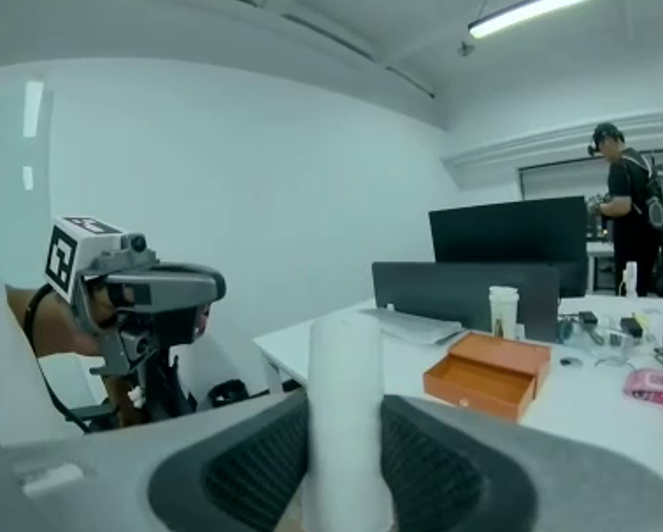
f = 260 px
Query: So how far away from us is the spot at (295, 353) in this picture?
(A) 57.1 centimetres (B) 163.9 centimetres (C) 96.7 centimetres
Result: (C)
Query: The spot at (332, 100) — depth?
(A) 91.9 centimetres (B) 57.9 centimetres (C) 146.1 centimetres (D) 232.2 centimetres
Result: (D)
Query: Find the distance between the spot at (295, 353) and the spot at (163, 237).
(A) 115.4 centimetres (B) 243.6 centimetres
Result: (A)
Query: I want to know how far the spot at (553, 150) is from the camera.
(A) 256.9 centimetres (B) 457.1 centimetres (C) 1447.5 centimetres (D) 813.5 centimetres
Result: (A)
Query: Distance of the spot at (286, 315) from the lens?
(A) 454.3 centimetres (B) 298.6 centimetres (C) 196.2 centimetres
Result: (C)
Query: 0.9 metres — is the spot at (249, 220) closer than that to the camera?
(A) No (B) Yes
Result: (A)
